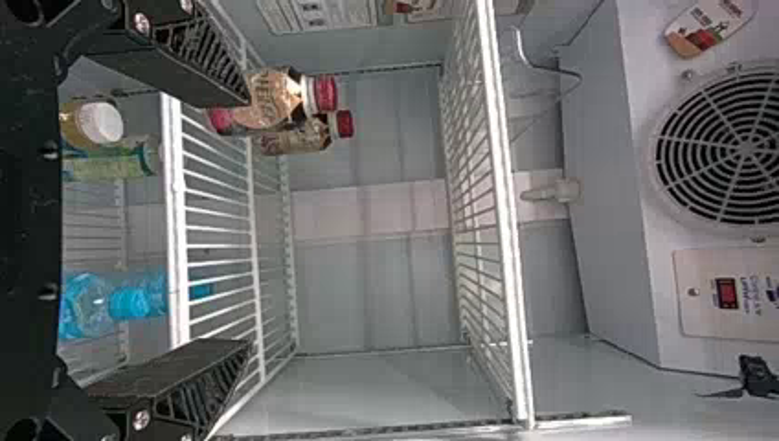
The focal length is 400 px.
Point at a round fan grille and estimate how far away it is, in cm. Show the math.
Location: (735, 147)
Opposite edges: (714, 79), (714, 221)
Span in pixels = 221 - 79 = 142 px
Physical span ≈ 15.1 cm
Depth = focal length · physical span / span in pixels = 400 · 15.1 / 142 = 42.5 cm
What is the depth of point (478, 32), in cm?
34.7
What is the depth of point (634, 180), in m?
0.478
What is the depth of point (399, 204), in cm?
67.0
